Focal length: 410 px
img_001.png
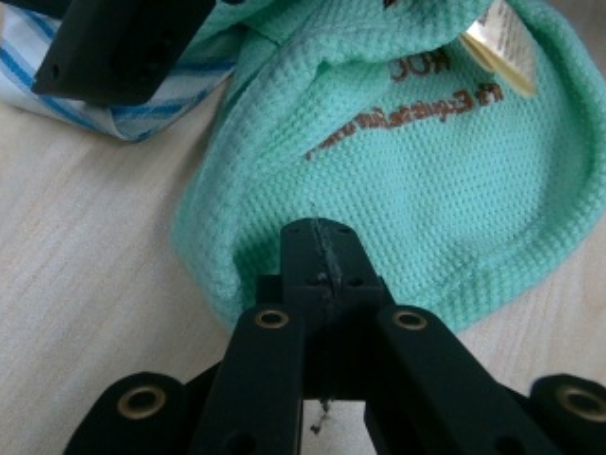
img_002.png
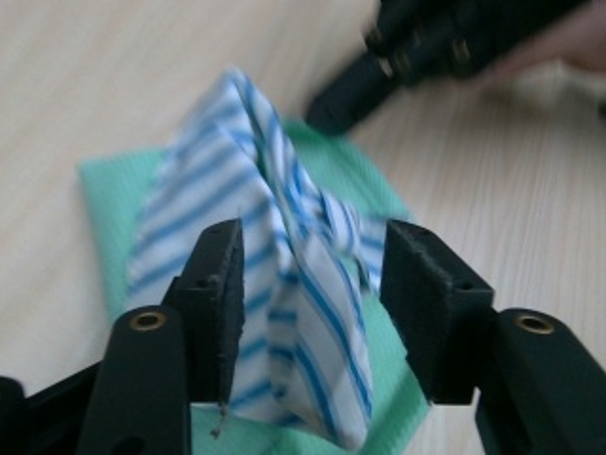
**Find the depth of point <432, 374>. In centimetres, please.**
7.9

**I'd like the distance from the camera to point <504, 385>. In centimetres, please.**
6.8

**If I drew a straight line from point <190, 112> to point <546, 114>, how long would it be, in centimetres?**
22.7

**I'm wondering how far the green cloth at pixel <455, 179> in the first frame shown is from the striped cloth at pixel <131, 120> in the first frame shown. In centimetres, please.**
9.6

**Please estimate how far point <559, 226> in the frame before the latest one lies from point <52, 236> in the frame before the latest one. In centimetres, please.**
14.5

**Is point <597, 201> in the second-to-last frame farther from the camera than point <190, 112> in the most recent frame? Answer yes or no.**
no

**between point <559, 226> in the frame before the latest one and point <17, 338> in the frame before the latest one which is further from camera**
point <559, 226> in the frame before the latest one

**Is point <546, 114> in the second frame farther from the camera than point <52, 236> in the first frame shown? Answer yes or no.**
yes

